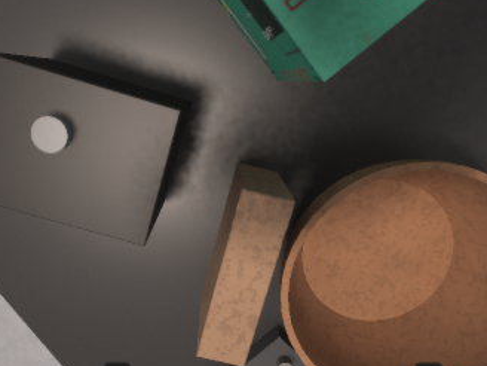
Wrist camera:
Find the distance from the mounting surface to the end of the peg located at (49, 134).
8 mm
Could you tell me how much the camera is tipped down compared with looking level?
77°
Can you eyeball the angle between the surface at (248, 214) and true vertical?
90°
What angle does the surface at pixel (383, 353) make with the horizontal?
70°
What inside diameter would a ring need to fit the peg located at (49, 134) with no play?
15 mm
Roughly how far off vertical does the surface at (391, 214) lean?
90°
